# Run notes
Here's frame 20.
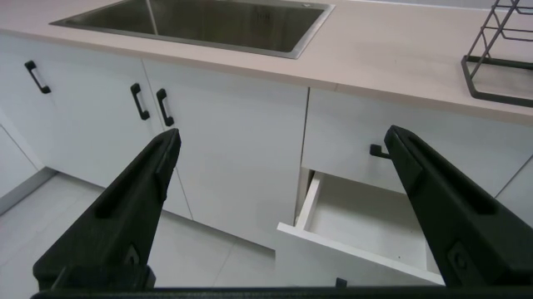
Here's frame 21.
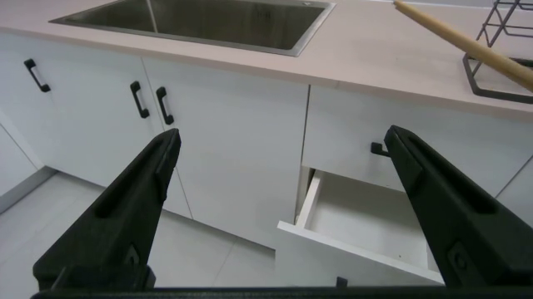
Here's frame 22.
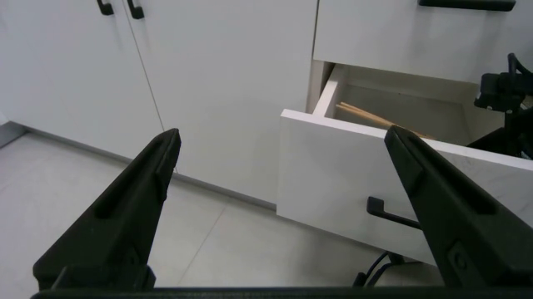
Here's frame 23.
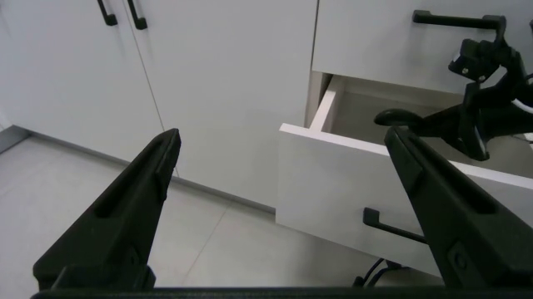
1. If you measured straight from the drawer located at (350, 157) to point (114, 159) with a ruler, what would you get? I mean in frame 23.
It's about 90.6cm.
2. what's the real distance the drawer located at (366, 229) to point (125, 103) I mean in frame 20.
Around 69.2cm, point to point.
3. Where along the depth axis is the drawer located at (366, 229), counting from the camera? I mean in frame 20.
The camera is 69.1cm from the drawer located at (366, 229).
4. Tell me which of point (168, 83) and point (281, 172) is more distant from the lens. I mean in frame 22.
Point (168, 83) is further.
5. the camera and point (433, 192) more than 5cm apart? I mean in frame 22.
yep
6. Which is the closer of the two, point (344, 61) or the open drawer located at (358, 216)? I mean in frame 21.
That would be point (344, 61).
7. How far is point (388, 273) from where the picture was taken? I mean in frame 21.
44.6cm.
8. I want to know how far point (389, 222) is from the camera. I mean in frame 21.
Depth: 70.0cm.
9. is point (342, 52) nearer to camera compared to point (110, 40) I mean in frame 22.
yep
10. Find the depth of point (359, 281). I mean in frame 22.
65.2cm or so.
